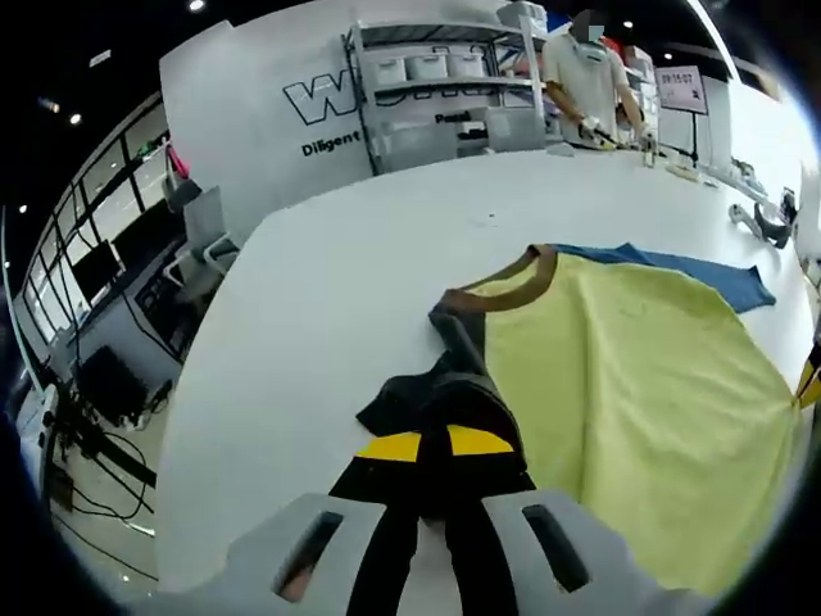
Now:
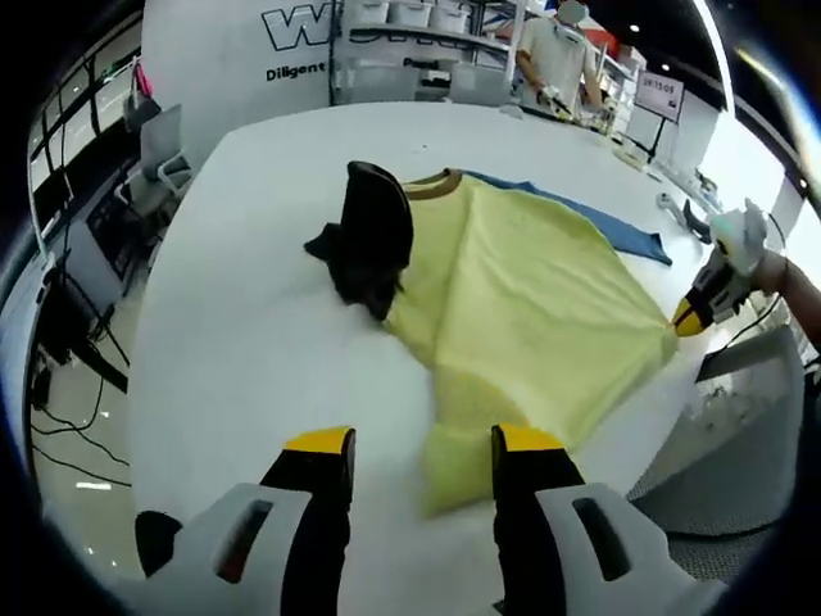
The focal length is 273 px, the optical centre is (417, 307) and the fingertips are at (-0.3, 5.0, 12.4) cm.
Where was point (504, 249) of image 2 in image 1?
[635, 372]
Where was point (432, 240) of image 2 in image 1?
[544, 385]
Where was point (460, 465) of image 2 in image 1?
out of view
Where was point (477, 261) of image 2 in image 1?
[614, 413]
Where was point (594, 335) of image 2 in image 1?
[735, 468]
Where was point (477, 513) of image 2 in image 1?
out of view
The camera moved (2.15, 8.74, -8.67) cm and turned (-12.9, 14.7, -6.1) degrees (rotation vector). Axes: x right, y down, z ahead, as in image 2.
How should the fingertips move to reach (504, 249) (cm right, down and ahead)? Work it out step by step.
In image 1: (635, 372)
Lens distortion: too large to triangulate
Depth ≈ 27.3 cm
Right of the camera ≈ 9.2 cm
Down from the camera ≈ -6.1 cm
Offset = (right, down, depth) − fingertips = (9.2, -6.1, 27.3) − (-0.3, 5.0, 12.4) = (9.5, -11.1, 14.9) cm
Between the fingers? no
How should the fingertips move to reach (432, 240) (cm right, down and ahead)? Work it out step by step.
In image 1: (544, 385)
Lens distortion: too large to triangulate
Depth ≈ 27.5 cm
Right of the camera ≈ 1.6 cm
Down from the camera ≈ -6.9 cm
Offset = (right, down, depth) − fingertips = (1.6, -6.9, 27.5) − (-0.3, 5.0, 12.4) = (1.9, -11.9, 15.1) cm
Between the fingers? no
